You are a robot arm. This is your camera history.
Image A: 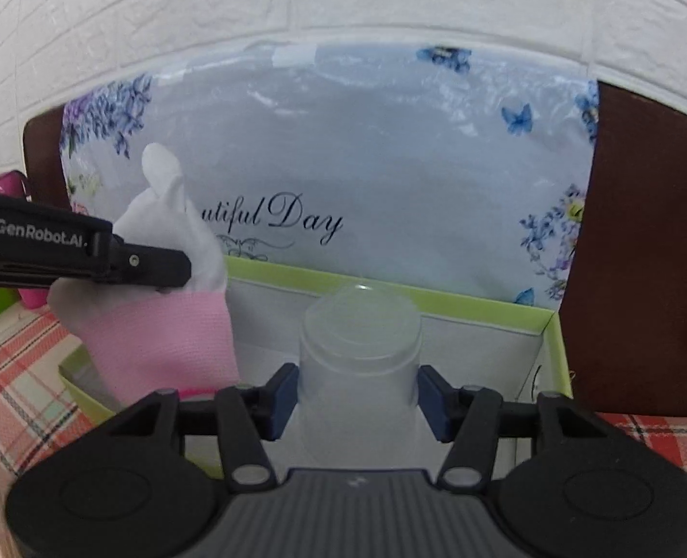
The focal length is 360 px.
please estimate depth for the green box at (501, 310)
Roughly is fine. 219 millimeters
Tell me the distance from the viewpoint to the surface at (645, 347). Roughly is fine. 202 millimeters
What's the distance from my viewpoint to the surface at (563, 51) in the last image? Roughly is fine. 160 millimeters
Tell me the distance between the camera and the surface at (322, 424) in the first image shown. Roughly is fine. 126 millimeters
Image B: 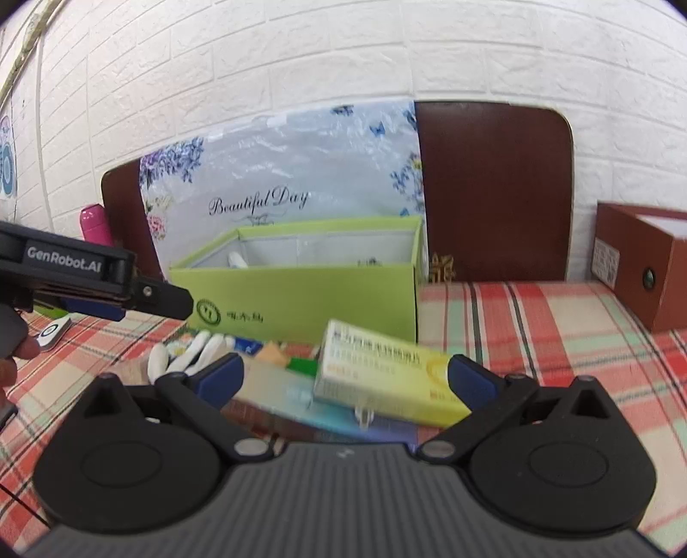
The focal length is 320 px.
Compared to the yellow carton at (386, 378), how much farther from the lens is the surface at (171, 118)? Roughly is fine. 255 millimeters
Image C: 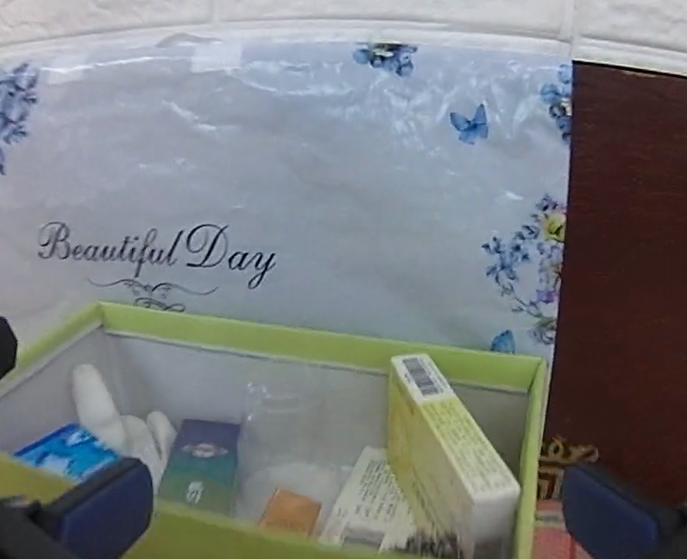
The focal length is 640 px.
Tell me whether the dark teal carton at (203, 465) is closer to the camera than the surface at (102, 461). no
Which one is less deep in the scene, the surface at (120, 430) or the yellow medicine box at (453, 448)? the yellow medicine box at (453, 448)
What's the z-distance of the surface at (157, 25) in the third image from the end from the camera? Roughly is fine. 228 millimeters
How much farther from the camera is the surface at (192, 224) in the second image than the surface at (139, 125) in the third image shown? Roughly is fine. 138 millimeters
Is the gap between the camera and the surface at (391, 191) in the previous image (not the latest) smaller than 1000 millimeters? yes
